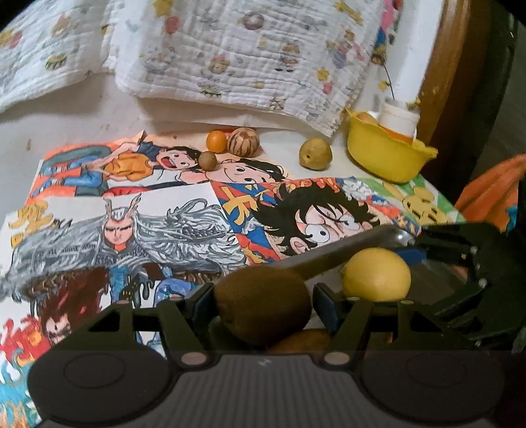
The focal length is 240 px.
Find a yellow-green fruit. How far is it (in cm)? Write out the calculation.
Location: (315, 154)
Edges: (315, 137), (315, 171)
Size in the image = 171 − 137 = 34 px
Physical size ≈ 5.6 cm
Distance = focal length × physical size / size in the image = 240 × 5.6 / 34 = 39.5 cm
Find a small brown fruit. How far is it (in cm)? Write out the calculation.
Location: (208, 160)
Edges: (203, 170), (212, 152)
Size in the image = √((212 − 203)² + (170 − 152)²) = 20 px
Physical size ≈ 2.7 cm
Distance = focal length × physical size / size in the image = 240 × 2.7 / 20 = 32.4 cm
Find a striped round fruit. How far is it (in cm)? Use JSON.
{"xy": [244, 142], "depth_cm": 35.8}
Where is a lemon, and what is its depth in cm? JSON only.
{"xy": [376, 275], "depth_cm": 16.5}
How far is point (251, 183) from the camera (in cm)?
31.6
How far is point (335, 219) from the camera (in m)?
0.296
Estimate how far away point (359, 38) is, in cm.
33.2
